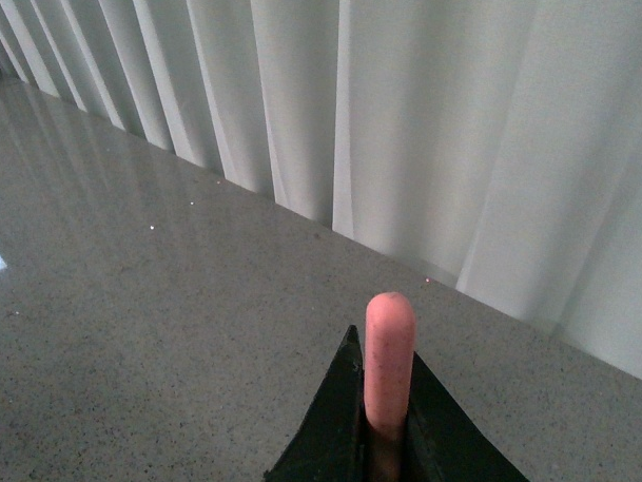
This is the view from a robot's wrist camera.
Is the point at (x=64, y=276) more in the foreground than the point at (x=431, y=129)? no
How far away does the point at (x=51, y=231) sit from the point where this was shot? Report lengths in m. Approximately 0.694 m.
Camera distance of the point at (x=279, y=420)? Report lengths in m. Depth: 0.404 m.
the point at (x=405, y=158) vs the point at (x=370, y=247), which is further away The point at (x=370, y=247), it's more distant.
